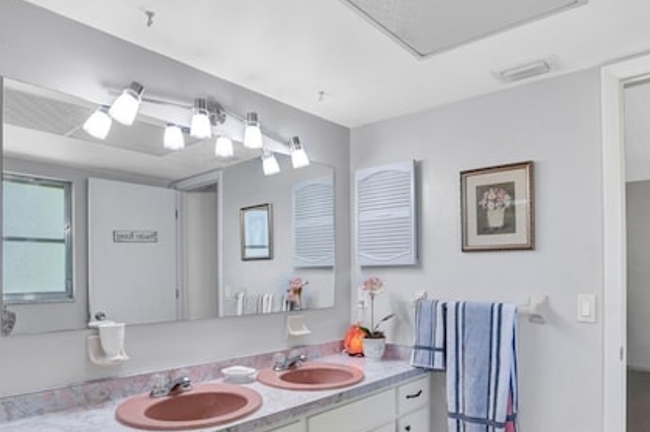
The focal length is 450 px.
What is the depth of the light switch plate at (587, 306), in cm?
197.1
